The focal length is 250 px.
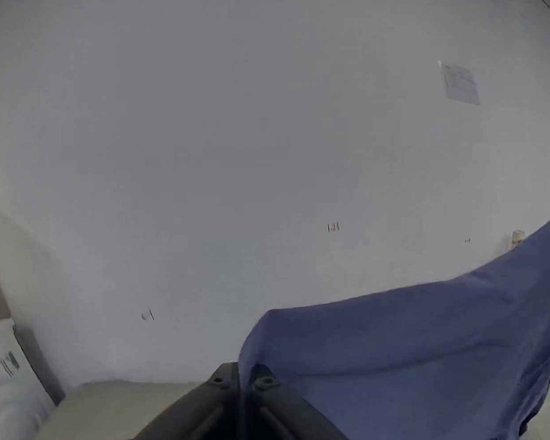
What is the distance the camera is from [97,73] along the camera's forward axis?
60.2 centimetres

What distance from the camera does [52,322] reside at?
670 millimetres

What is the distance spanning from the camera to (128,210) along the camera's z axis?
2.220 feet

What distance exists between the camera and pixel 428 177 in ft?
2.595

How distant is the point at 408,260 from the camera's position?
0.817 m

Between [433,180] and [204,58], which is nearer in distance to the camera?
[204,58]

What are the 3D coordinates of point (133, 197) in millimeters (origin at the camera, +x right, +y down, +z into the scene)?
(-418, -80, 675)

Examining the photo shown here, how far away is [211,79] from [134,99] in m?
0.240

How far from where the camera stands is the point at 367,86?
72.6cm

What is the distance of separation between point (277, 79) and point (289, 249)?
51.3 centimetres

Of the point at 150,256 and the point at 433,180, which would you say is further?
the point at 433,180

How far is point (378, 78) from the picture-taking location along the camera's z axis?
2.385 ft

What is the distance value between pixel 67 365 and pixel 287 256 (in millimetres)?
1046

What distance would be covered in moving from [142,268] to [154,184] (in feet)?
0.864

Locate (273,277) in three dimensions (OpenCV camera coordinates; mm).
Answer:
(-4, 175, 758)

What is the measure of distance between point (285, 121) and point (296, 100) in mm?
77

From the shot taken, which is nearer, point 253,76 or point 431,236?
point 253,76

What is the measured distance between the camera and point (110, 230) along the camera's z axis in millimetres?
675

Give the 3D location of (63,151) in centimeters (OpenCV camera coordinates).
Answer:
(-67.4, -26.1, 61.9)

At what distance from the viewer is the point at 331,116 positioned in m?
0.724

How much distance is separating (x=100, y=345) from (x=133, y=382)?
19.6cm
